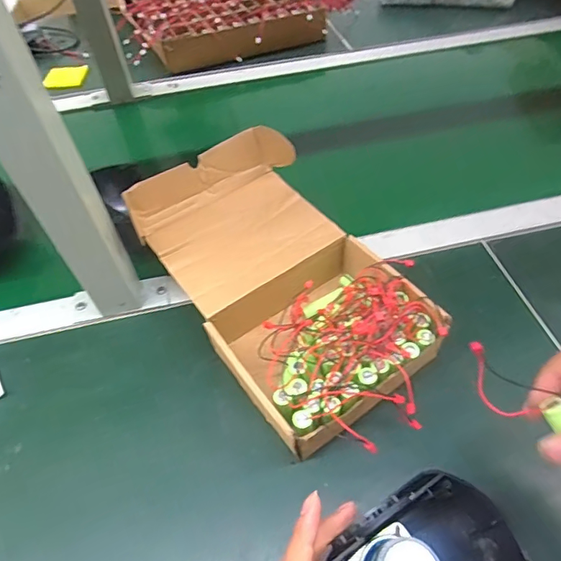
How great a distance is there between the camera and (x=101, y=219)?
38.6cm

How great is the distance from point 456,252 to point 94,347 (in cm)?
39.4

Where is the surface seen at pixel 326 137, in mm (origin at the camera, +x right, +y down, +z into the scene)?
(130, -401, 1247)

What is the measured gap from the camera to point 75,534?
0.338 meters

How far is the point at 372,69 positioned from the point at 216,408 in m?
1.009

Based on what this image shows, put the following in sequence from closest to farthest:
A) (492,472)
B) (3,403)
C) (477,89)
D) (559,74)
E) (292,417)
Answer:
(292,417)
(3,403)
(492,472)
(559,74)
(477,89)

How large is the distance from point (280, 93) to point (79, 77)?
0.577 metres

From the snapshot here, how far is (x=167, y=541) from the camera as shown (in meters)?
0.330

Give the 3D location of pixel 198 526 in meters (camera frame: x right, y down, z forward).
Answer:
(-0.062, 0.185, 0.336)

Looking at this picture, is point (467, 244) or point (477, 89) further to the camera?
point (477, 89)

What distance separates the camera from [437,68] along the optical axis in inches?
41.87

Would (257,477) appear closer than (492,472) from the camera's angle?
Yes

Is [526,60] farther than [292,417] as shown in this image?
Yes

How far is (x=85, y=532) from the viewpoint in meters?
0.338

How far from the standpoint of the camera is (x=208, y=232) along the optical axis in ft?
1.497

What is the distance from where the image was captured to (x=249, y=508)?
1.112 feet

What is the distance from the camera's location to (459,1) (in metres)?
0.887

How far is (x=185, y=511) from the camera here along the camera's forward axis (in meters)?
0.342

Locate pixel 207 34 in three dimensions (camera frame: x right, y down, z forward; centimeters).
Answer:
(-12.3, -41.6, 75.2)

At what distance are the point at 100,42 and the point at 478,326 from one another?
656 mm

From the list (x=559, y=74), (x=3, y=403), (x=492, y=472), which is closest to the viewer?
(x=3, y=403)

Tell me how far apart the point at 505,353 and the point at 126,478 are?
36.8cm

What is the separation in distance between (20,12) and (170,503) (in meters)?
2.480
